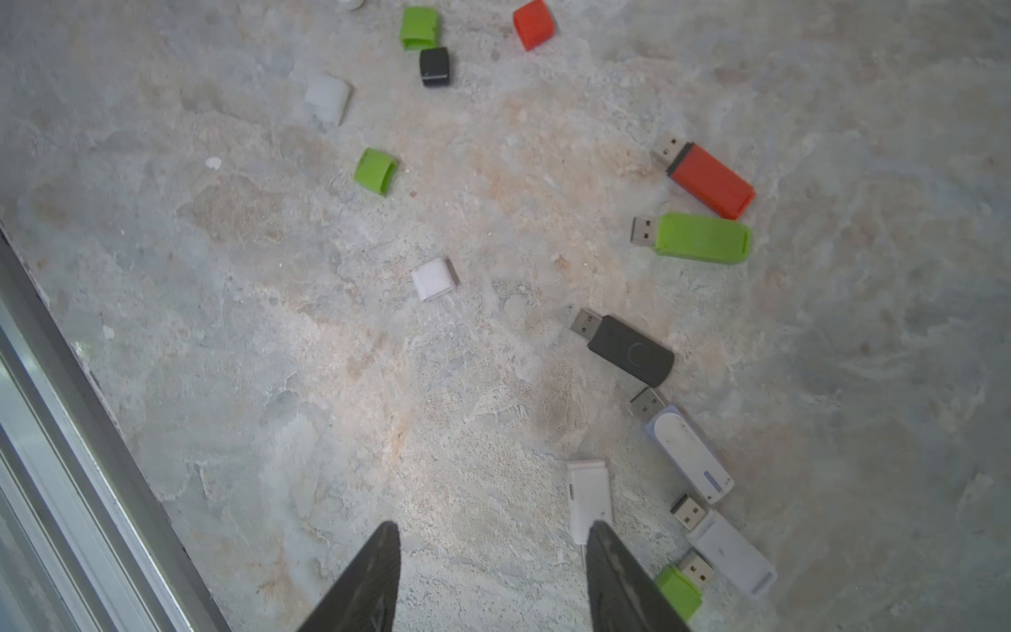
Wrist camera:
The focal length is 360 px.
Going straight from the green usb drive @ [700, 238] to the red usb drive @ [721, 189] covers 2.5 cm.
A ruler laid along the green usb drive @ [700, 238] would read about 5.7 cm.
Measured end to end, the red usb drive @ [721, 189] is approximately 5.4 cm.
